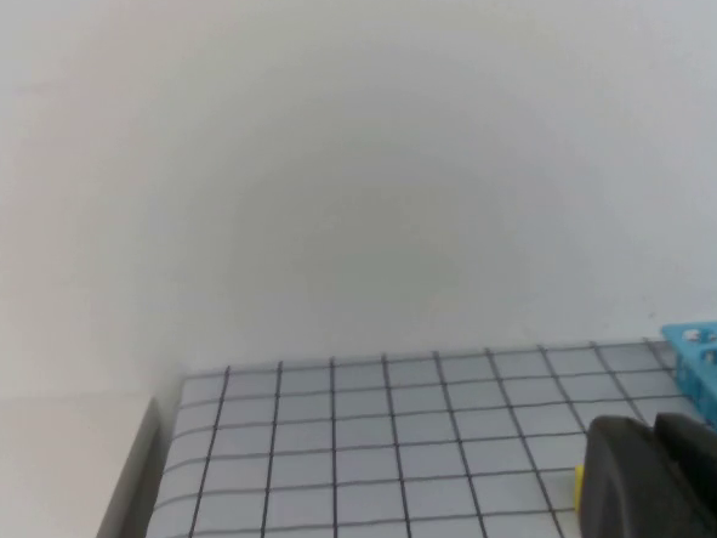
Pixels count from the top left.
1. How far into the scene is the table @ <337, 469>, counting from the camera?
Somewhere near 56.0 centimeters.
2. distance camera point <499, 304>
Close to 68.4 centimeters.
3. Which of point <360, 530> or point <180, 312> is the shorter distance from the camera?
Closer: point <360, 530>
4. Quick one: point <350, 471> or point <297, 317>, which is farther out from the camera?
I think point <297, 317>.
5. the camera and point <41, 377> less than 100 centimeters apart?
Yes.
